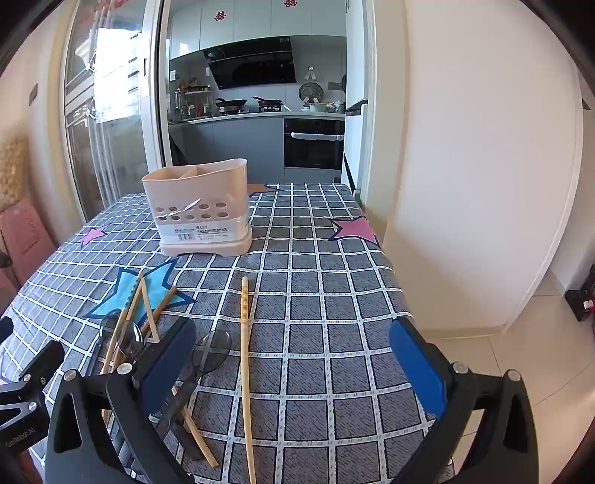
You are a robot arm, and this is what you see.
> What distance is point x=380, y=327 from the camera at?
A) 91 millimeters
B) 223 millimeters
C) 58 millimeters
D) 142 millimeters
B
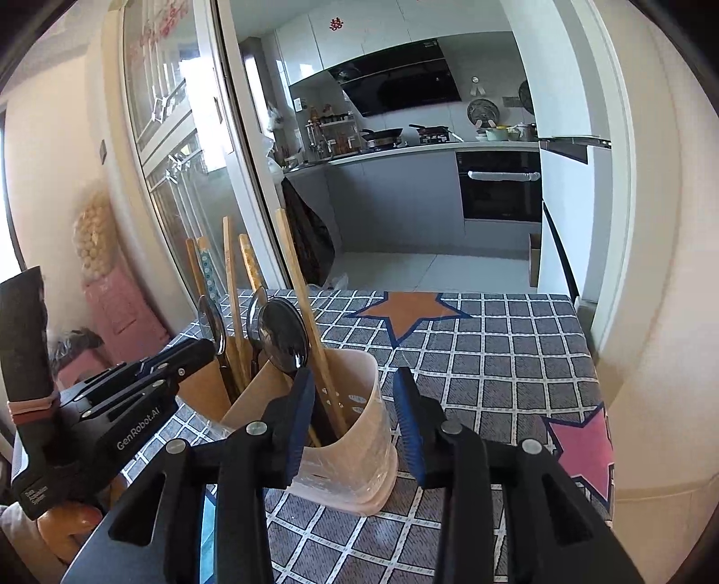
> What distance is point x=357, y=106 from the camera at?
A) 1912 millimeters
B) 1059 millimeters
A
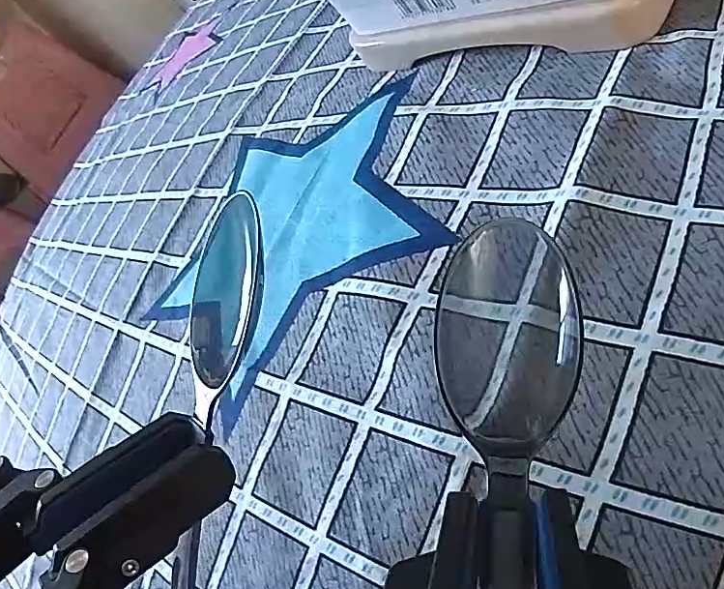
> What distance is point x=419, y=572 from the camera at?
A) 409 millimeters
B) 93 millimeters
C) 195 millimeters
B
